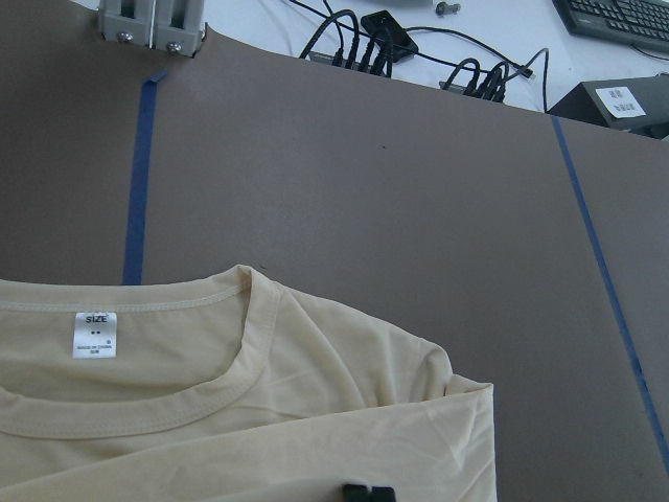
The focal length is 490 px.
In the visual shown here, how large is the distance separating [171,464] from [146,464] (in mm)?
12

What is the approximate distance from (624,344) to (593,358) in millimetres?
44

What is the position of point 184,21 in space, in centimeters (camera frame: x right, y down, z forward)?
(-10.4, -16.0, 33.5)

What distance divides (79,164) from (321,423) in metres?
0.215

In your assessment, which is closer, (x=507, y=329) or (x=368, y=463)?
(x=368, y=463)

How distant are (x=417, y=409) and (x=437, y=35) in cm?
56.8

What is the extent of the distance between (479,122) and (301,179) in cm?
20.9

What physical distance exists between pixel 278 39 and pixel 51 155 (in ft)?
1.114

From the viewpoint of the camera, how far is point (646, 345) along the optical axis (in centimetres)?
42.7

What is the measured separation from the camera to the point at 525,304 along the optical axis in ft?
1.290

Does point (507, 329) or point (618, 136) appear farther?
point (618, 136)

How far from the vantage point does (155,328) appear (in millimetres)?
275

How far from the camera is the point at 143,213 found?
11.94 inches

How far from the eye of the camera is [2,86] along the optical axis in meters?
0.302

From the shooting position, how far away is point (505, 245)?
41.3cm

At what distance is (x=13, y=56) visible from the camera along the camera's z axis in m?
0.313

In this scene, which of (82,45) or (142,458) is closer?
(142,458)

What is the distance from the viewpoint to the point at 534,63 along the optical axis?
74.6cm

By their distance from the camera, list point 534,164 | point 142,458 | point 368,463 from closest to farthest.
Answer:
point 142,458
point 368,463
point 534,164

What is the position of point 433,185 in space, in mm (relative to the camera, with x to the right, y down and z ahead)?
(83, -57, 410)

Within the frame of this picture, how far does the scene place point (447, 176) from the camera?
422 millimetres

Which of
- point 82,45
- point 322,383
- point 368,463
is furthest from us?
point 82,45

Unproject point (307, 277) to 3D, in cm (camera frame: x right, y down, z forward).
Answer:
(-1.8, 1.6, 32.9)
